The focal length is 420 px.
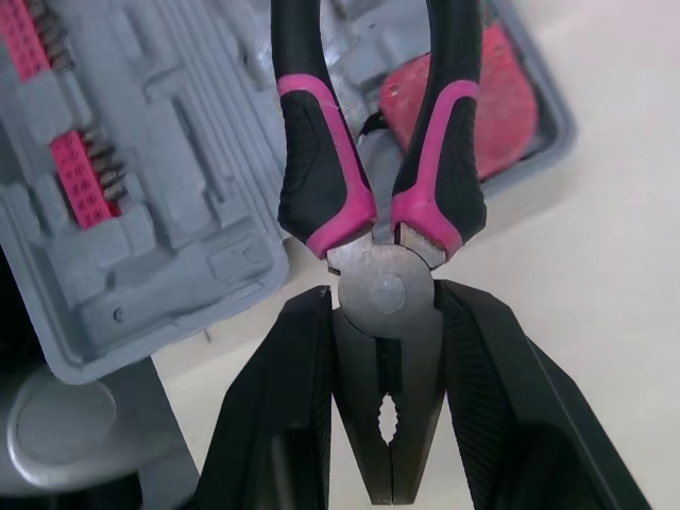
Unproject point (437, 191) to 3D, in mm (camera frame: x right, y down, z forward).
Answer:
(19, -12, 83)

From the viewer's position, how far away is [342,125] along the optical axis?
86mm

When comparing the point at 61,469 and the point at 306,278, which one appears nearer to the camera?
the point at 306,278

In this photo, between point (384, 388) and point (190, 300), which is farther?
point (190, 300)

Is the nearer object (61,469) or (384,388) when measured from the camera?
(384,388)

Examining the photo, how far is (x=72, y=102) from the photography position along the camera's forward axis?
0.644 ft

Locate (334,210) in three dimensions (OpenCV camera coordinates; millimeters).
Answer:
(-1, -9, 83)

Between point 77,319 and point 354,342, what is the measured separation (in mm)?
167

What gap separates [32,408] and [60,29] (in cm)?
23.2

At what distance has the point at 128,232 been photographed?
19.0 cm

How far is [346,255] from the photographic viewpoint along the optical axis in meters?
0.084

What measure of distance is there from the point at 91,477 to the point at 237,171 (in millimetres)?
240

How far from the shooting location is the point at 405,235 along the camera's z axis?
85 millimetres

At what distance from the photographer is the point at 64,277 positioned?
19.4 cm

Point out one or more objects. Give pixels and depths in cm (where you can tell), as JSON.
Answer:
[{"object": "pliers", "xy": [380, 267], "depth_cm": 8.4}, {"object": "pale table", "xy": [594, 267]}, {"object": "open tool case", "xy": [160, 213], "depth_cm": 19.3}, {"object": "red tape measure", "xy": [499, 106], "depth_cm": 17.5}]

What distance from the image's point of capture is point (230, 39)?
0.199 meters

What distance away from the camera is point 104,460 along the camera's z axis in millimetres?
277

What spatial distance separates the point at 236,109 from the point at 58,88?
85 mm
